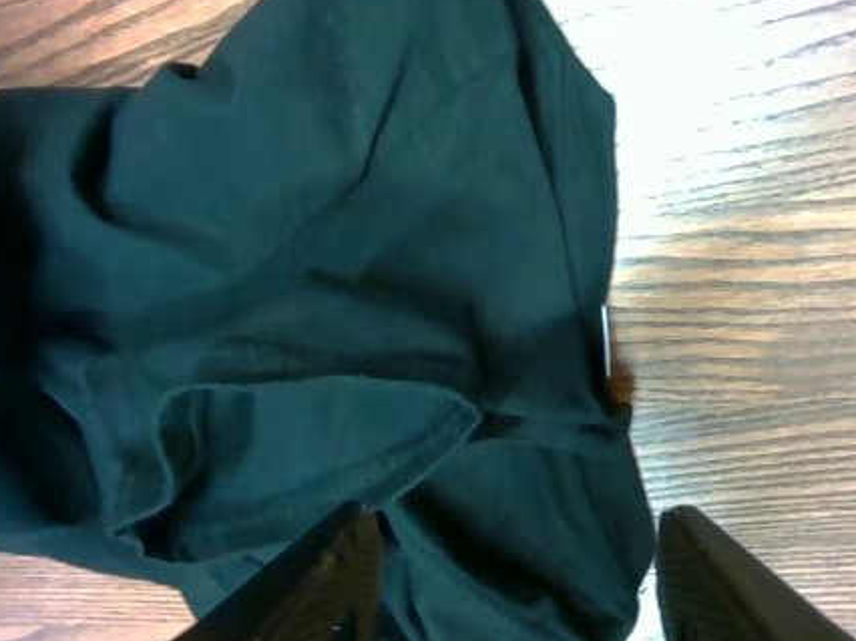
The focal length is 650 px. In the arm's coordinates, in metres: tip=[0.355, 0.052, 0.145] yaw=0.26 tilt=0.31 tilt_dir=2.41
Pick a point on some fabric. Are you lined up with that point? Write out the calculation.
Fabric: pixel (246, 270)
Where the gripper would land: (585, 329)
Offset right in the picture ≈ -0.128 m
Offset up in the picture ≈ 0.020 m
Picture right, in the arm's axes = (cos(yaw), sin(yaw)) = (cos(0.26), sin(0.26)) = (0.966, 0.257)
Picture up, in the arm's axes = (-sin(yaw), cos(yaw)) = (-0.257, 0.966)
Move = offset right × picture right + offset up × picture up = -0.128 × (0.966, 0.257) + 0.020 × (-0.257, 0.966) = (-0.129, -0.014) m
Goal = tip + move = (0.355, 0.052) + (-0.129, -0.014) = (0.226, 0.038) m
Distance to move = √((-0.129)² + (-0.014)²) = 0.130 m
Lined up (within 0.02 m)? 0.130 ≥ 0.02, so no
